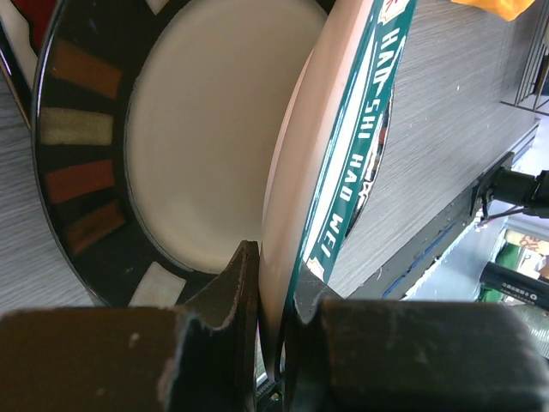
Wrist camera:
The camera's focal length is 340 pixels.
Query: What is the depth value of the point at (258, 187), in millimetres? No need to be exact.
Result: About 198 mm
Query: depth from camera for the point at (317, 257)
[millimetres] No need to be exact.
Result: About 221 mm
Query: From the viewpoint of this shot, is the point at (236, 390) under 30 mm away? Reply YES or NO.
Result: NO
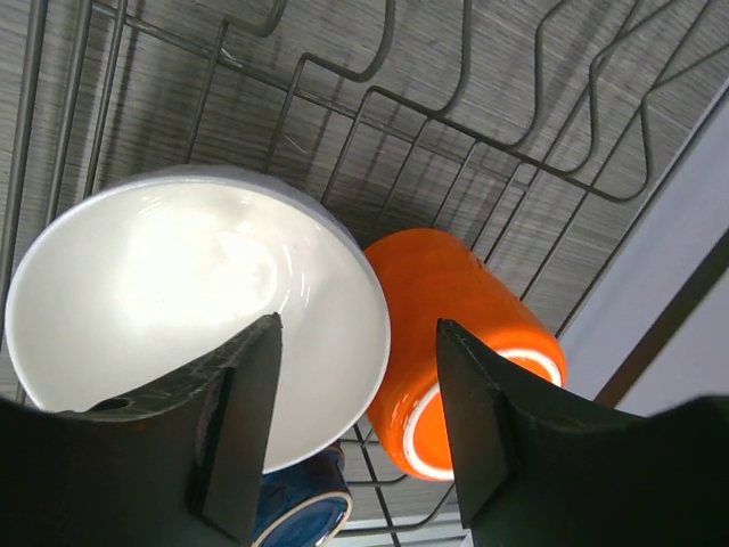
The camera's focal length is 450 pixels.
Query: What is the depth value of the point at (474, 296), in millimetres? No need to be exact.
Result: About 175 mm
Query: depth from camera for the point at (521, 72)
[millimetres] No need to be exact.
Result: About 225 mm
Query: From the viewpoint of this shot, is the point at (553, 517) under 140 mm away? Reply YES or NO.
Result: YES
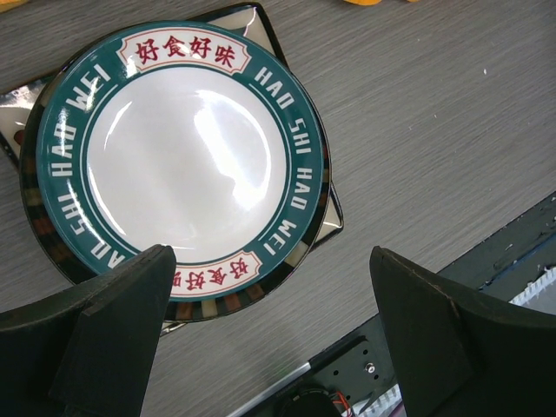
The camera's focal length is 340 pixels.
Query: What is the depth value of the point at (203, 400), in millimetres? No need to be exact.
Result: About 331 mm
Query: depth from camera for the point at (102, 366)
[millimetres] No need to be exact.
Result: About 87 mm
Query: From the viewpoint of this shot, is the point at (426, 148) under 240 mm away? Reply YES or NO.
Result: NO
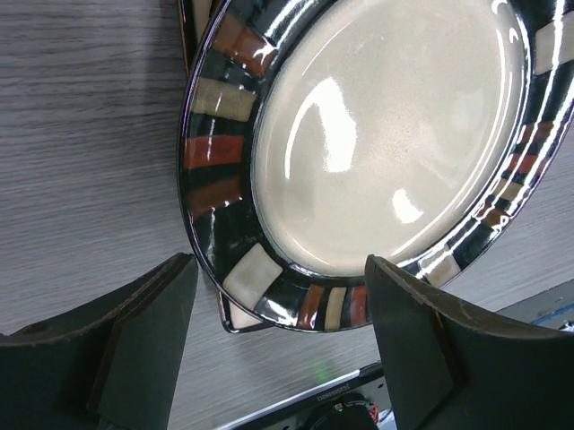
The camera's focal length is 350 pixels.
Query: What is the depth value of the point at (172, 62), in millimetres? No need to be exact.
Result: About 139 mm
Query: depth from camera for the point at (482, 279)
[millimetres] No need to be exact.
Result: About 334 mm
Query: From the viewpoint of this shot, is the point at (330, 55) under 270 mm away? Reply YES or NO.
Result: YES
